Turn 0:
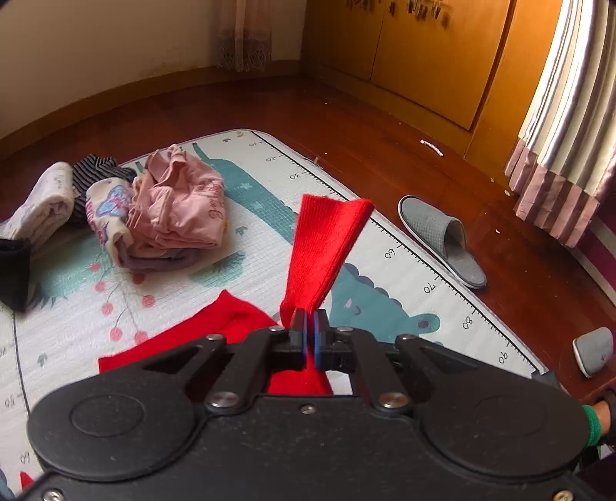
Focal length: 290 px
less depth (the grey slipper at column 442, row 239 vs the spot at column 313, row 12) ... The grey slipper at column 442, row 239
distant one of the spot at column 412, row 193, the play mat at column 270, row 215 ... The spot at column 412, row 193
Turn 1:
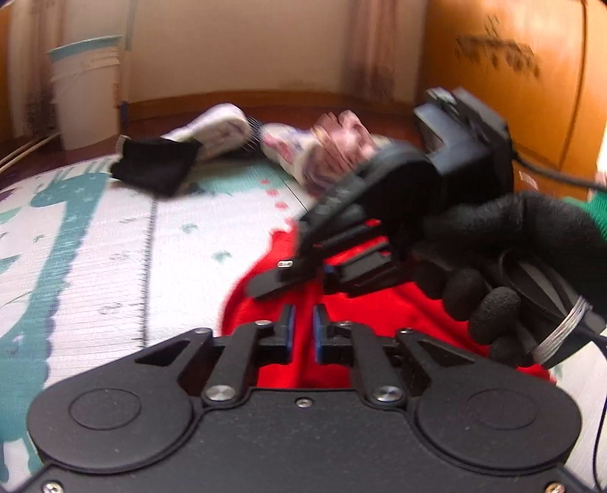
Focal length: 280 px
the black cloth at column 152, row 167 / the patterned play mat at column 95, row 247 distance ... 22cm
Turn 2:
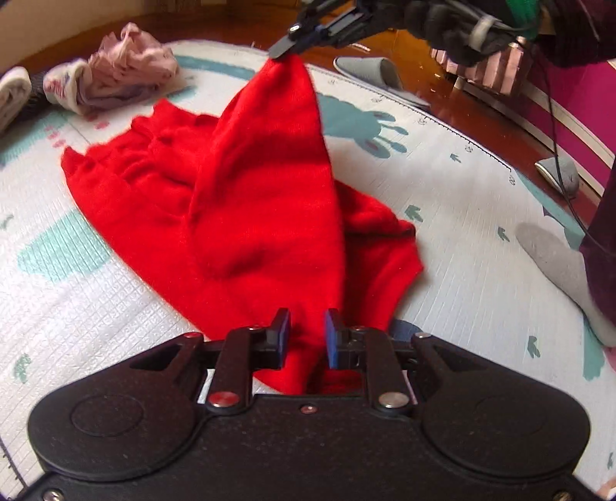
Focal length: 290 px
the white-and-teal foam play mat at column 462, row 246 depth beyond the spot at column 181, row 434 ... 23cm
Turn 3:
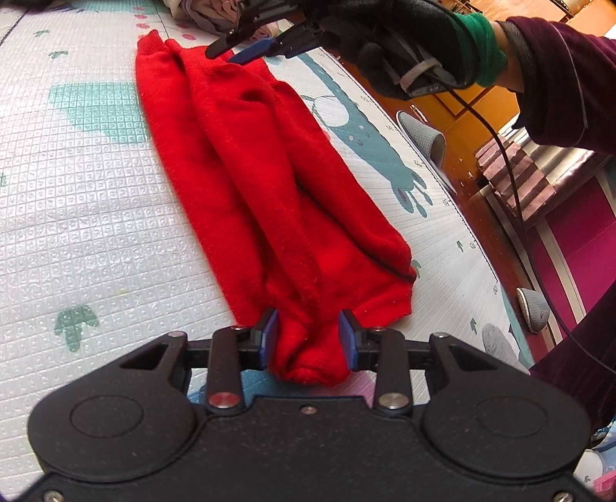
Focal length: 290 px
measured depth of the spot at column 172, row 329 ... 13cm
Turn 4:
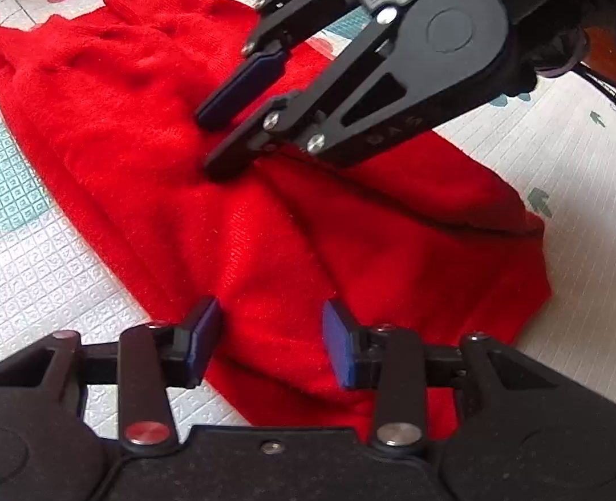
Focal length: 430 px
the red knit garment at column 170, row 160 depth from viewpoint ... 19cm
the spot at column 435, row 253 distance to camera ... 20cm
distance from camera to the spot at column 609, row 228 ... 26cm
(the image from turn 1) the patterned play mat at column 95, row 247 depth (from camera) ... 35cm
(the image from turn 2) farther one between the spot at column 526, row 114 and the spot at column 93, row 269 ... The spot at column 526, row 114
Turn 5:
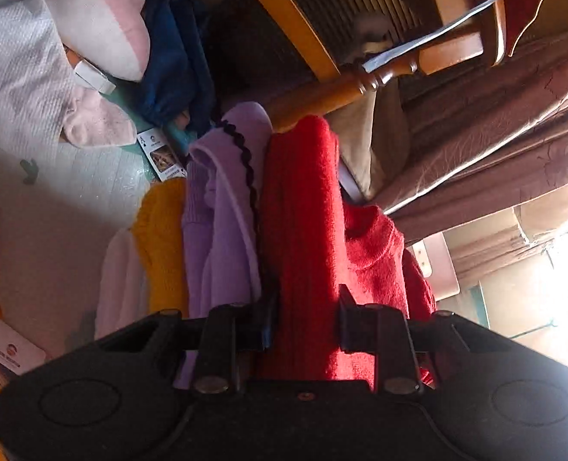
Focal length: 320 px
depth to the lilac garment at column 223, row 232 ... 15cm
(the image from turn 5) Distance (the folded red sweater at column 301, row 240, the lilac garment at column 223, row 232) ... 4cm
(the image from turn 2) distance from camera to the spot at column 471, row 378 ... 6cm
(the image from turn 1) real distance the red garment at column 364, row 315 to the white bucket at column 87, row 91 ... 122cm
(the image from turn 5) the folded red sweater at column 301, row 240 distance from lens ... 14cm
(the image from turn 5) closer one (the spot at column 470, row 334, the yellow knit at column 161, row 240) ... The spot at column 470, row 334
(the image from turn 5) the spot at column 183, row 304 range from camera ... 17cm
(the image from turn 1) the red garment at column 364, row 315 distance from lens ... 29cm
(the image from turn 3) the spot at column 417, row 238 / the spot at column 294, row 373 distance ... 27cm
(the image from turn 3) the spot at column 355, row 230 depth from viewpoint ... 24cm
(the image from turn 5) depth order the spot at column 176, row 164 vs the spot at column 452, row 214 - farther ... The spot at column 452, row 214
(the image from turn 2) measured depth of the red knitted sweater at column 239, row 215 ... 22cm
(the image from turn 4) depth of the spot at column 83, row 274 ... 17cm
